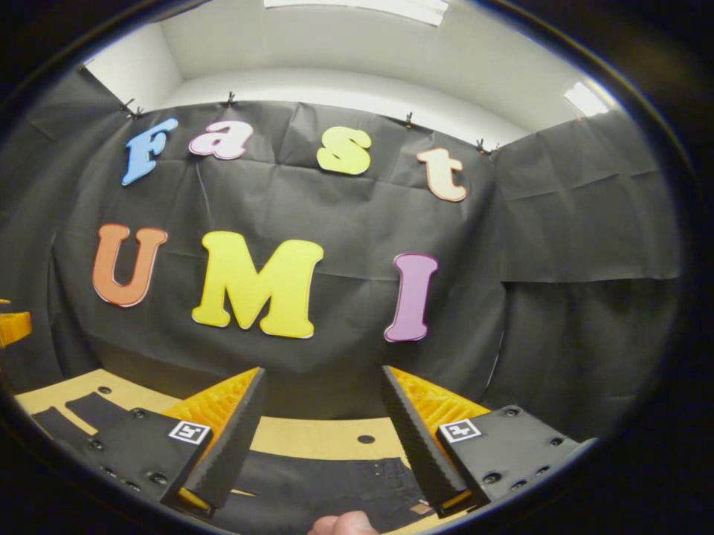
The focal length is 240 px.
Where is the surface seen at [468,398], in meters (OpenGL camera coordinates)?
(0.481, -0.594, -0.763)

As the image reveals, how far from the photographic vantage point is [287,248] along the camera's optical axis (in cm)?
68.9

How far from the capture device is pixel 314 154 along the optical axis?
83.0 cm

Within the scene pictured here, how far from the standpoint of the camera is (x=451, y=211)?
0.893m

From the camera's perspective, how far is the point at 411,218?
84.4 cm

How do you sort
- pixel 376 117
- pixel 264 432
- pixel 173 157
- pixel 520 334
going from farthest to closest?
pixel 376 117 → pixel 520 334 → pixel 173 157 → pixel 264 432

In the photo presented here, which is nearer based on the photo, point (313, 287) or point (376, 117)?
point (313, 287)

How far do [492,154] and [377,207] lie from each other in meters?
0.955

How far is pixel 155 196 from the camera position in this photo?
0.568m

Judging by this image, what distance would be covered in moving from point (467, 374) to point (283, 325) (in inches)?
28.30

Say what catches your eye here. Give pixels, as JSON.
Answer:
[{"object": "jeans", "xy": [321, 483]}]

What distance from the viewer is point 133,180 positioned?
1.767 feet

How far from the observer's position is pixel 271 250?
0.684 m

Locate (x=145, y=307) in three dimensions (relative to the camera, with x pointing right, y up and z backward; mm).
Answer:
(-649, -142, -513)

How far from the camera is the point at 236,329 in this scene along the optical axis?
60.8 centimetres

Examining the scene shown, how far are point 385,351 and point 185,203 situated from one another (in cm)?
86.5

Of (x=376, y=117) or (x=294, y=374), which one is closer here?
(x=294, y=374)

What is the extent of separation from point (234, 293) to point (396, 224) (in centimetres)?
59.1
